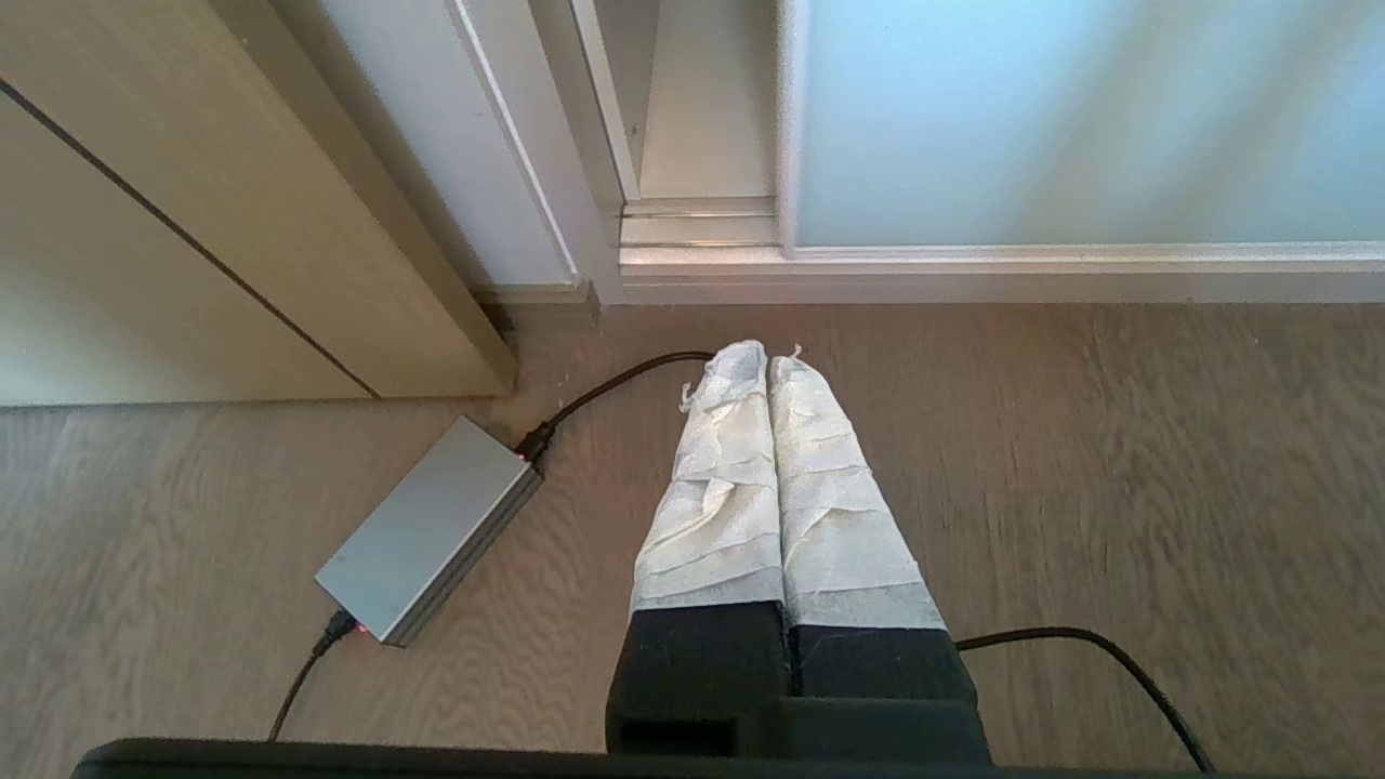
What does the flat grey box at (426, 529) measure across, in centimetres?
Approx. 11.0 cm
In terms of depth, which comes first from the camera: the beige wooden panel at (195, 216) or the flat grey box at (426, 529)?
The beige wooden panel
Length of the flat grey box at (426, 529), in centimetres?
Approx. 20.7 cm
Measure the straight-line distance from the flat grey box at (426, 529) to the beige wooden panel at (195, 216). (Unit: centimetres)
Approx. 32.8 cm
